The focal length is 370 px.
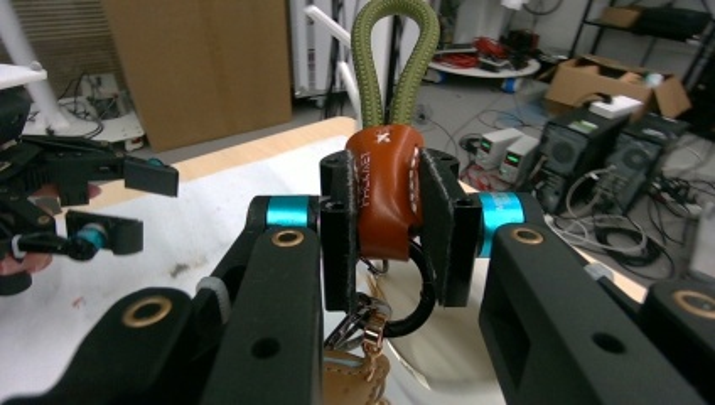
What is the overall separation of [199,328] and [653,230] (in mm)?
1776

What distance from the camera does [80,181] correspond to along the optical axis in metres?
0.26

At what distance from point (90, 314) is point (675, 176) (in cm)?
212.4

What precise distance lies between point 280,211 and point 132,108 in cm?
221.8

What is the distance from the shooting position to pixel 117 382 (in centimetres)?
4.5

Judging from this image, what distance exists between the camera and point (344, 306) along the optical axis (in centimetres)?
9.5

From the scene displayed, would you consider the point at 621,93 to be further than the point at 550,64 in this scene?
No

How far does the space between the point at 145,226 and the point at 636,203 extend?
173.3 centimetres

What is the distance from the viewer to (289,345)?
0.162 feet

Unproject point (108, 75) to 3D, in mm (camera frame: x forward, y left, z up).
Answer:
(1954, 1334, 681)

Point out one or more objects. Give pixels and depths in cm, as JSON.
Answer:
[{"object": "keychain", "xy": [383, 198], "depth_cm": 10.4}]

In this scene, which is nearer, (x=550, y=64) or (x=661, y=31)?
(x=661, y=31)

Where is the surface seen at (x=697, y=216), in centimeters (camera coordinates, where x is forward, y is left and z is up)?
(142.1, -132.8, -5.8)

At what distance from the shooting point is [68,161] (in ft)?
0.83

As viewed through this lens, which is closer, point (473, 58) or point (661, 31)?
point (661, 31)

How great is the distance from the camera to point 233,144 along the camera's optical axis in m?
1.88

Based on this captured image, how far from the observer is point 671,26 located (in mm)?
2074

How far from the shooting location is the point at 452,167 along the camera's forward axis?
0.10 m
